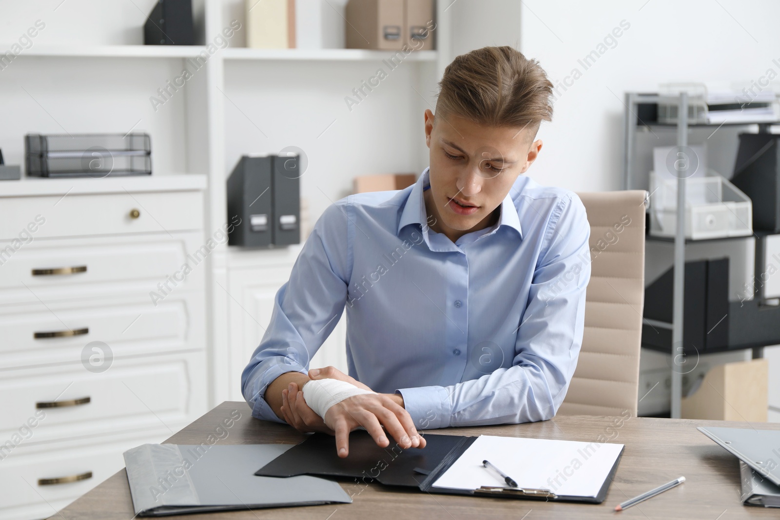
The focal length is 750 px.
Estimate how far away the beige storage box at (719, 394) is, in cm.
313.5
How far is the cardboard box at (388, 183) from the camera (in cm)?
320.3
